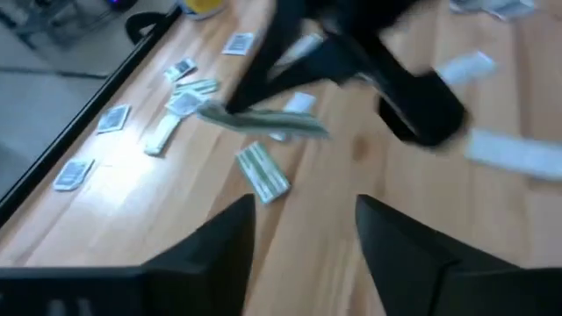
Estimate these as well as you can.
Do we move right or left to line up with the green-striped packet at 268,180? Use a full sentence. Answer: To reach the green-striped packet at 268,180, the hand has to go left.
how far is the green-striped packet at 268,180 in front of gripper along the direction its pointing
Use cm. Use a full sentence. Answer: Looking down the gripper's axis, the fingertips are behind the green-striped packet at 268,180 by 22 centimeters.
